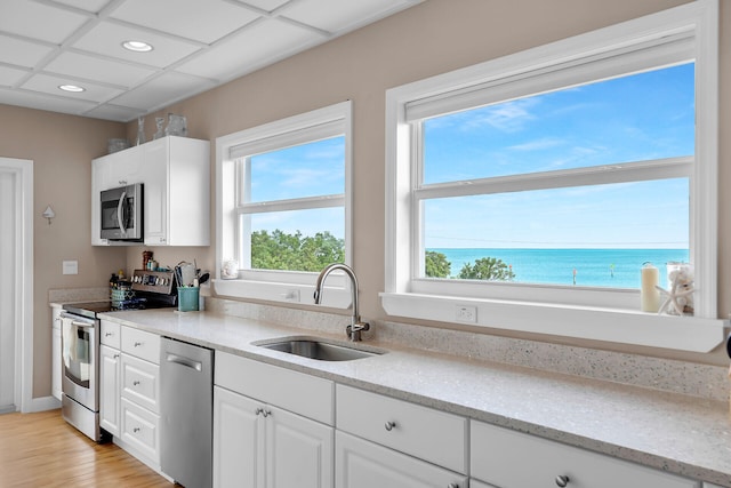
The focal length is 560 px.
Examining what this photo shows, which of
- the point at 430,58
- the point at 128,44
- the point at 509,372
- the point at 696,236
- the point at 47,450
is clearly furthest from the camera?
the point at 47,450

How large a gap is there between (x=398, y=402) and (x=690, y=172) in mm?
1259

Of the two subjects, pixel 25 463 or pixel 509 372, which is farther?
pixel 25 463

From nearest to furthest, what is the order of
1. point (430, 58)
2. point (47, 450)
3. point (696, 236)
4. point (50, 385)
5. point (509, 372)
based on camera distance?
point (696, 236) → point (509, 372) → point (430, 58) → point (47, 450) → point (50, 385)

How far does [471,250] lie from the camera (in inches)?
101

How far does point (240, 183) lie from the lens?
3953 millimetres

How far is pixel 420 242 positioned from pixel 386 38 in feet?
3.39

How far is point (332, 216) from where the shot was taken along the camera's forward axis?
328 cm

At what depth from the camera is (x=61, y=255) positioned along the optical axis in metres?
4.76

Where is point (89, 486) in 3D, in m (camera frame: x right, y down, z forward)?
(-1.57, 1.38, 3.16)

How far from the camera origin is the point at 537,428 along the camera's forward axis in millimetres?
1476

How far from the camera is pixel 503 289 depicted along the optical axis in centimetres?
239

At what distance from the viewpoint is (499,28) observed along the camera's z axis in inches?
90.8

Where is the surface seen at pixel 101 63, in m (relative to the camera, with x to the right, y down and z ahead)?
(-1.65, -1.12, 3.46)

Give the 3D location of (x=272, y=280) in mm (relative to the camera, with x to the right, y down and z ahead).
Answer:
(-608, 239, 3631)

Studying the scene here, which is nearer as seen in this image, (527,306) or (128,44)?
(527,306)

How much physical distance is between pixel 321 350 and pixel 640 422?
1.69 metres

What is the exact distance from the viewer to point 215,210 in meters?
3.96

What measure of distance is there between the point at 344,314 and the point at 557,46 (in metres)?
1.66

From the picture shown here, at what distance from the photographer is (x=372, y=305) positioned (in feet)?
9.30

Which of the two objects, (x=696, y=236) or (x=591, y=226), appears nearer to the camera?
(x=696, y=236)

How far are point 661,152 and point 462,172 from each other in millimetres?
878

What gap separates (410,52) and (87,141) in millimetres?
3510
